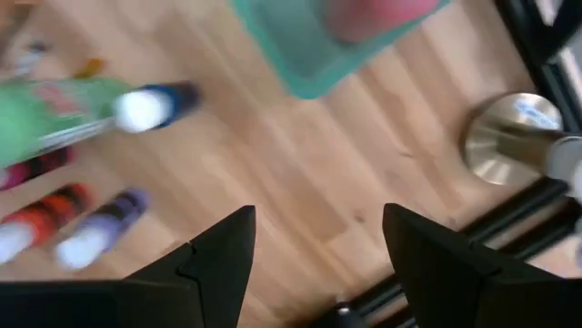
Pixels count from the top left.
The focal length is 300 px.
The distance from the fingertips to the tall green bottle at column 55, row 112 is 197 mm.
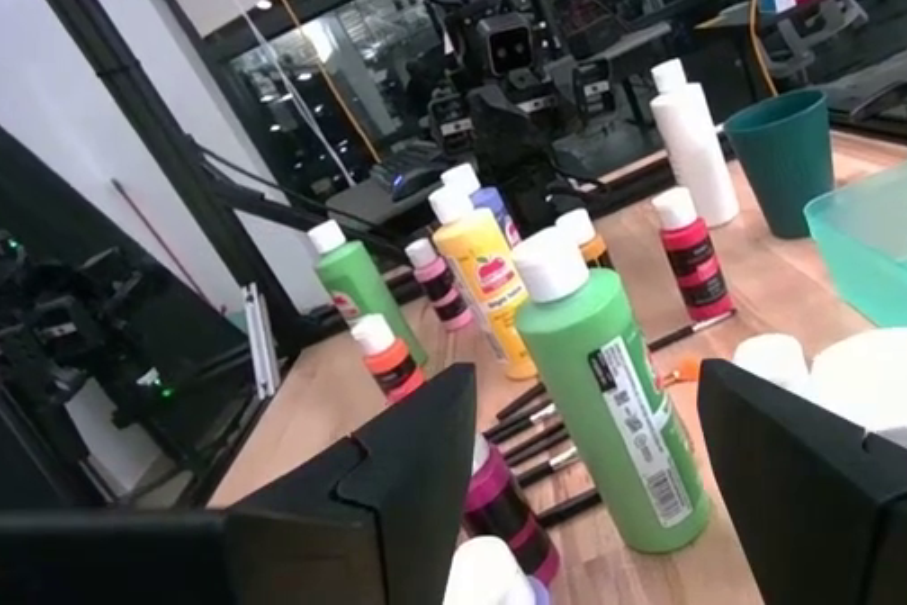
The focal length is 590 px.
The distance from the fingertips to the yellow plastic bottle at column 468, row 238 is 328 mm.
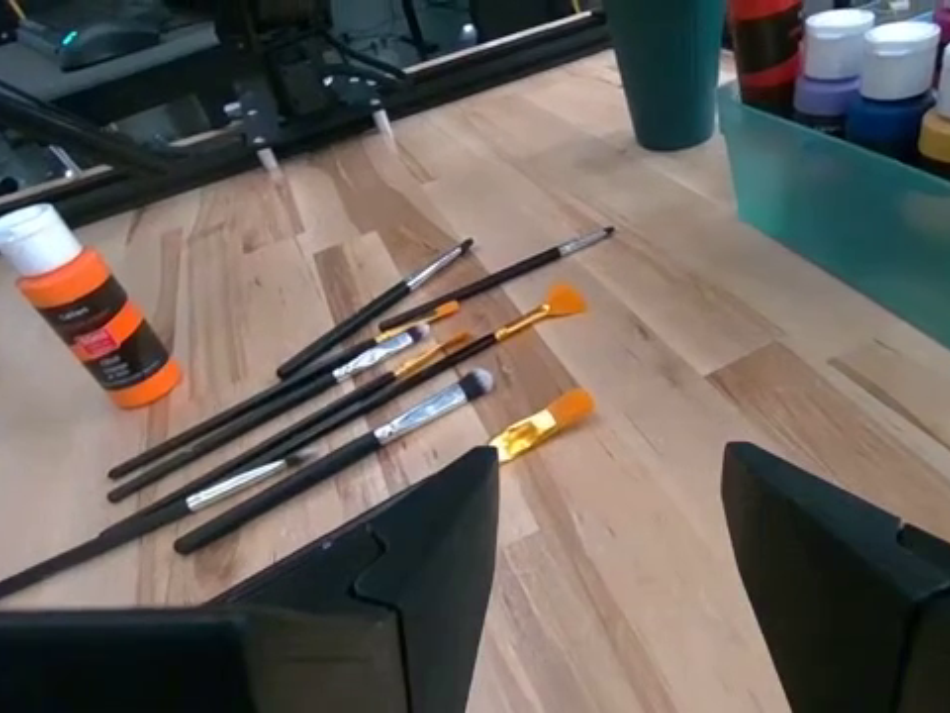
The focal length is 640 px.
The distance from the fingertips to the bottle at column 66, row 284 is 289 mm.
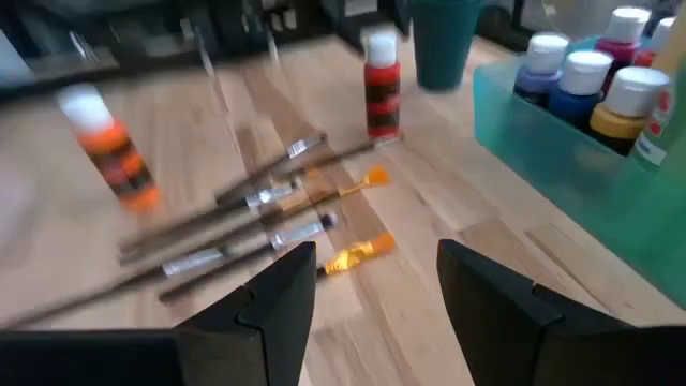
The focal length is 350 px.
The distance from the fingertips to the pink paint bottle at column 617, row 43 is 339 mm.
